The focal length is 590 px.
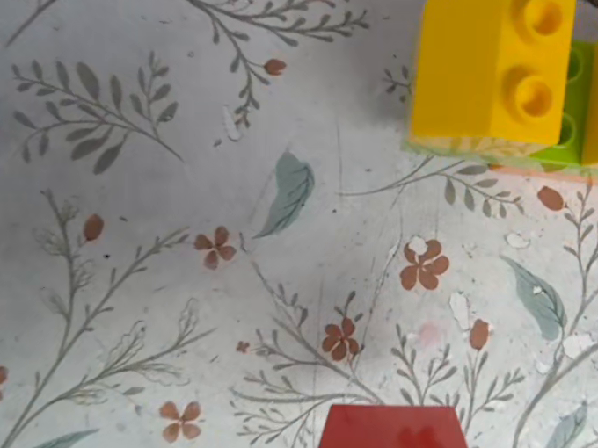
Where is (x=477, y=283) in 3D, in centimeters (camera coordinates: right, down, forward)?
(5.8, 1.8, 18.4)

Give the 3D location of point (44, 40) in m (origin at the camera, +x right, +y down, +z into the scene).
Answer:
(-0.074, -0.051, 0.200)

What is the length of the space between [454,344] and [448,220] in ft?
0.125

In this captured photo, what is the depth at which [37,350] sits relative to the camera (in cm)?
20.2

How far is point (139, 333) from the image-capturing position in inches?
7.79

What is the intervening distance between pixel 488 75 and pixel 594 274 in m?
0.086

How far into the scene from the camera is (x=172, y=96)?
0.195 meters

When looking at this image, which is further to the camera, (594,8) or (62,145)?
(62,145)

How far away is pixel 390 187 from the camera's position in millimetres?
187

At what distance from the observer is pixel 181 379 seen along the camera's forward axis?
19.7cm

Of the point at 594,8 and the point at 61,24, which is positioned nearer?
the point at 594,8

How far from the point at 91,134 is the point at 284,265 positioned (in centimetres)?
6.9

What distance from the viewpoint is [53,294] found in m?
0.201

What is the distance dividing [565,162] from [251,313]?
0.105 m

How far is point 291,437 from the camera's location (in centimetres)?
19.2

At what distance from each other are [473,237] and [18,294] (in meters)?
0.143

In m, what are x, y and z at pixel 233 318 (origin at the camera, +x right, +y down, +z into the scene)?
(-0.019, 0.029, 0.194)

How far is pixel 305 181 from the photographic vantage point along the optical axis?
190 mm

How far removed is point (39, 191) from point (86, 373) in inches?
2.16

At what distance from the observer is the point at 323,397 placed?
19.1 cm
